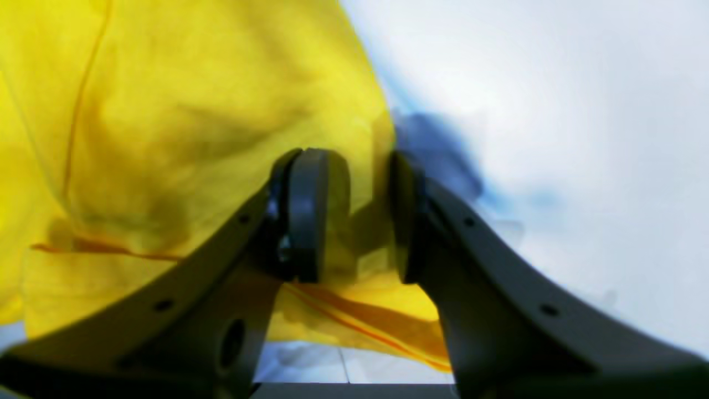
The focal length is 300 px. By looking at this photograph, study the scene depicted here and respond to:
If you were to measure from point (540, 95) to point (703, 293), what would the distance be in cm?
10.9

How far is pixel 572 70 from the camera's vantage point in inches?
3.72

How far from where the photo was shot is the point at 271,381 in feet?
0.560

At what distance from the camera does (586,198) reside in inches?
4.32

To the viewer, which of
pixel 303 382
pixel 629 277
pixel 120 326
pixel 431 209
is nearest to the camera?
pixel 120 326

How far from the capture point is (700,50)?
0.282 feet

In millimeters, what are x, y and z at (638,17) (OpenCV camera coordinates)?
(83, -53, 87)

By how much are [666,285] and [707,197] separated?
3.9 cm

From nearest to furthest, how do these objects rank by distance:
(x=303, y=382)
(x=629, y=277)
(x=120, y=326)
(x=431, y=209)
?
(x=120, y=326) < (x=431, y=209) < (x=629, y=277) < (x=303, y=382)

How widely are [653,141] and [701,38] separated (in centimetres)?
3.1

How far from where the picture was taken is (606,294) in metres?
0.125

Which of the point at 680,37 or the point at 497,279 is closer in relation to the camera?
the point at 497,279

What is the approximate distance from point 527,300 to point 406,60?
7.9 centimetres

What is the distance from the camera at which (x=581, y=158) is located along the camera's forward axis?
0.105 m

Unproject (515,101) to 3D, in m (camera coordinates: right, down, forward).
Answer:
(0.053, -0.033, 0.100)

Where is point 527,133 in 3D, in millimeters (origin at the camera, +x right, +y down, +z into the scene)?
(59, -23, 104)

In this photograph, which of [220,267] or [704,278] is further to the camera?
[704,278]

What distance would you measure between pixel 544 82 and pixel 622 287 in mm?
92

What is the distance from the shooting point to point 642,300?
124 millimetres

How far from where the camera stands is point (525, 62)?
0.314 ft

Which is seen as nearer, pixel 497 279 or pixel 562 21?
pixel 497 279

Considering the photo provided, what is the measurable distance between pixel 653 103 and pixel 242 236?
13.0cm

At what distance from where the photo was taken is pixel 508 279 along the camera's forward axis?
0.062 m
